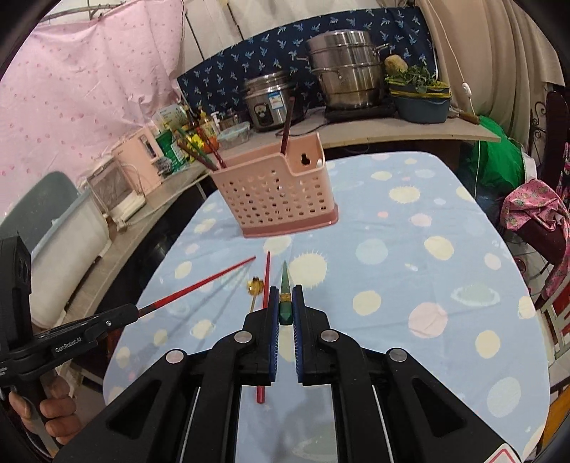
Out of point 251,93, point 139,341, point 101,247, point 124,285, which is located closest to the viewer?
point 139,341

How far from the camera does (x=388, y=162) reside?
47.7cm

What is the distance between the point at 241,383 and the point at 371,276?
0.240 metres

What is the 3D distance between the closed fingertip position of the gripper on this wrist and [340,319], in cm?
14.1

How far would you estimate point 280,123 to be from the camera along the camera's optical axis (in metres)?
0.863

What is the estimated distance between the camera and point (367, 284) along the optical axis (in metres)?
0.262

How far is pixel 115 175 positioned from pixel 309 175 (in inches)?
30.79

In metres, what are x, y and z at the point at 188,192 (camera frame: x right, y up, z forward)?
(-0.376, 0.179, 0.780)

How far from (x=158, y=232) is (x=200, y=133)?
24.33 inches

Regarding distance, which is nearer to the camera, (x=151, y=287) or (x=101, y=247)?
(x=151, y=287)

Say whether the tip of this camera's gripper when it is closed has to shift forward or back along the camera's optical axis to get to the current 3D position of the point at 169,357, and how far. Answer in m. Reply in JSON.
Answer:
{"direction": "back", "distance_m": 0.068}

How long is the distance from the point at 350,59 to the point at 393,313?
0.784m

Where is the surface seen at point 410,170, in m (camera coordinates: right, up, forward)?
(0.279, 0.154, 0.425)

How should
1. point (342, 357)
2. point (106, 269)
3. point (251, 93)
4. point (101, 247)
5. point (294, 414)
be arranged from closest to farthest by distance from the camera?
1. point (342, 357)
2. point (294, 414)
3. point (106, 269)
4. point (101, 247)
5. point (251, 93)

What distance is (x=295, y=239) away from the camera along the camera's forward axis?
373 mm

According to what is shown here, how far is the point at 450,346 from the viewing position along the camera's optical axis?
16.4cm

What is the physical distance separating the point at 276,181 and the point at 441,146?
65.0 cm

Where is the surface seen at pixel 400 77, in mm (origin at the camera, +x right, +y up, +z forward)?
(375, 530, 506)

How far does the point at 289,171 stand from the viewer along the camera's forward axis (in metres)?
0.313

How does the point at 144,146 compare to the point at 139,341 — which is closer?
the point at 139,341

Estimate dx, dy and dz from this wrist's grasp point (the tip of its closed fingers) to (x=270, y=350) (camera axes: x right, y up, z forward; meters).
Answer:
(-0.007, -0.005, -0.054)

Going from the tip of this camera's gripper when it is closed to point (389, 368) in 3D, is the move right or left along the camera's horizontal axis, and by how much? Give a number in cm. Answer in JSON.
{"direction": "right", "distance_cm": 3.3}

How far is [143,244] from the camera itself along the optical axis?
646 mm

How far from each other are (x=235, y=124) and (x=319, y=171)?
0.930 meters

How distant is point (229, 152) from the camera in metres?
0.836

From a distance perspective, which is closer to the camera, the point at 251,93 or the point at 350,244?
the point at 350,244

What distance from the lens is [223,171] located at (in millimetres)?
327
